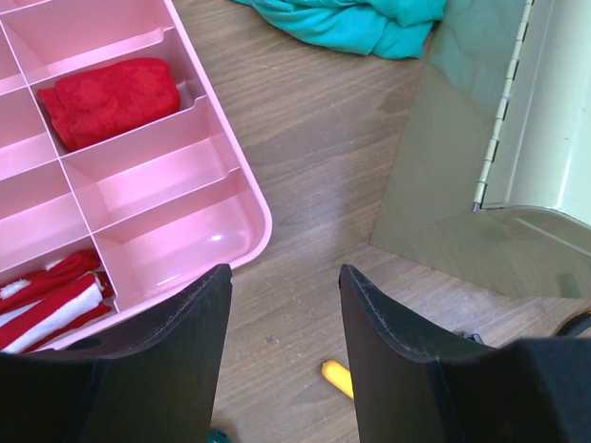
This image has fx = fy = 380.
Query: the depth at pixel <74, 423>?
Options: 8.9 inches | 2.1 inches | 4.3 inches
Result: 2.1 inches
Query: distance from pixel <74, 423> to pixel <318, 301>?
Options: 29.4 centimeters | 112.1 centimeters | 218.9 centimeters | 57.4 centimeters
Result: 29.4 centimeters
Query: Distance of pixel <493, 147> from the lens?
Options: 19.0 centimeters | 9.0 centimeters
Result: 19.0 centimeters
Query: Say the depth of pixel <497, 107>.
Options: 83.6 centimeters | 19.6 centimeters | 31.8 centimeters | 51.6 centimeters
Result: 19.6 centimeters
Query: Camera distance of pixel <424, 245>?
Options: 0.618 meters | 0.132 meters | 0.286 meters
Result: 0.286 meters
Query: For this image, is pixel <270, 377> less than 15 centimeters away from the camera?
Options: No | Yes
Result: No
